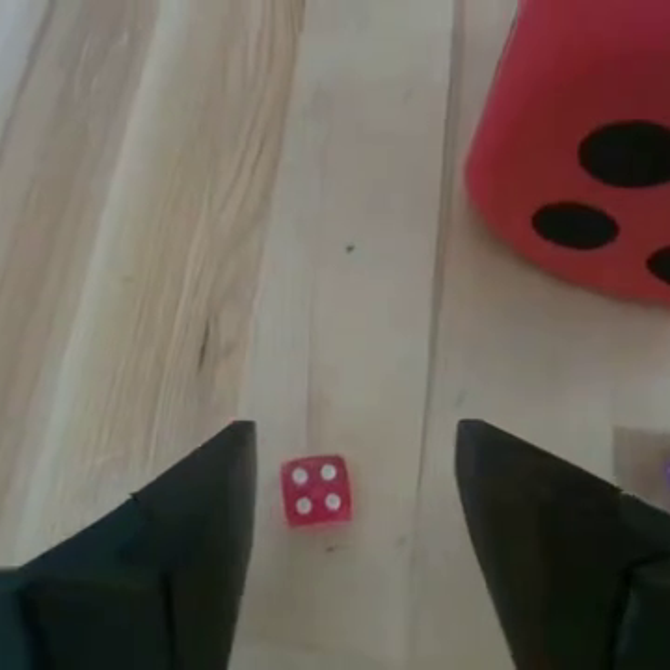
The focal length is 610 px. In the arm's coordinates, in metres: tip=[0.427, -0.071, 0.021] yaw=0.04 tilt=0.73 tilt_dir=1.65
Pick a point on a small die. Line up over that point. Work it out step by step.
Small die: pixel (315, 481)
Where the gripper would land: (359, 472)
Gap right in the image ≈ -0.009 m
Gap up in the image ≈ -0.004 m
Image right, in the arm's axes = (cos(yaw), sin(yaw)) = (cos(0.04), sin(0.04)) = (0.999, 0.040)
Image up, in the arm's axes = (-sin(yaw), cos(yaw)) = (-0.040, 0.999)
Move = gap right · image right + gap up · image up = -0.009 · (0.999, 0.040) + (-0.004) · (-0.040, 0.999) = (-0.009, -0.004) m
Goal = tip + move = (0.427, -0.071) + (-0.009, -0.004) = (0.418, -0.075) m
Distance to move = √((-0.009)² + (-0.004)²) = 0.010 m
Lined up to begin with (within 0.02 m)? 0.010 < 0.02, so yes
